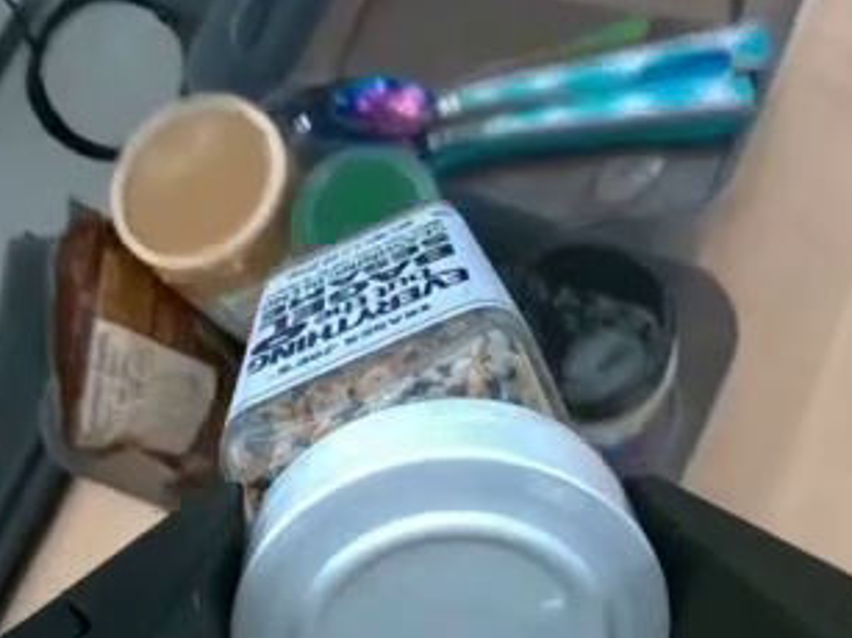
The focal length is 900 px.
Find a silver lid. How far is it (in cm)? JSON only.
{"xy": [453, 608], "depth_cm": 8.2}
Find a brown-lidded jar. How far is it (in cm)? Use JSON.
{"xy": [198, 184], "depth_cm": 28.1}
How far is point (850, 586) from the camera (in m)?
0.074
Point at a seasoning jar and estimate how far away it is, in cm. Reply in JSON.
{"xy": [392, 445], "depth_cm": 8.2}
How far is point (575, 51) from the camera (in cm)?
38.6
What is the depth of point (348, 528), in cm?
8.1
